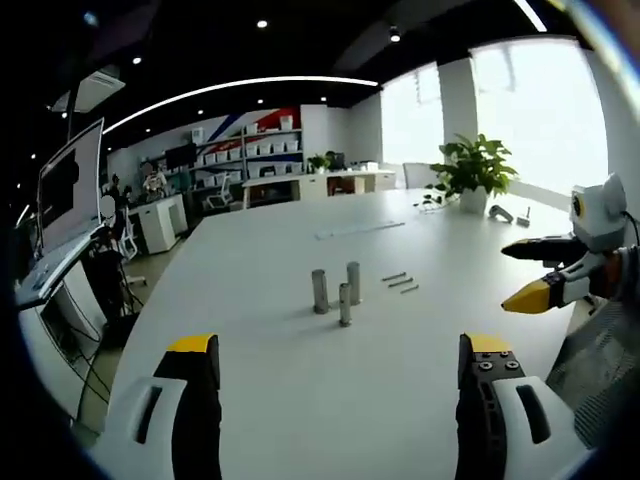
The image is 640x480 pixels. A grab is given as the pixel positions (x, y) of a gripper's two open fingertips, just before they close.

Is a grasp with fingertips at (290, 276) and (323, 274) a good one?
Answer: No

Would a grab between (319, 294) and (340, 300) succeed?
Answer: No

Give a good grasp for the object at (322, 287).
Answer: [[310, 288], [330, 293]]

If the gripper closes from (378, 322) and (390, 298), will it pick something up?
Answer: No

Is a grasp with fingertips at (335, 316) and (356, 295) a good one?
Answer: Yes

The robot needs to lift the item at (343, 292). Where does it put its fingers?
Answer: [[328, 315], [360, 295]]

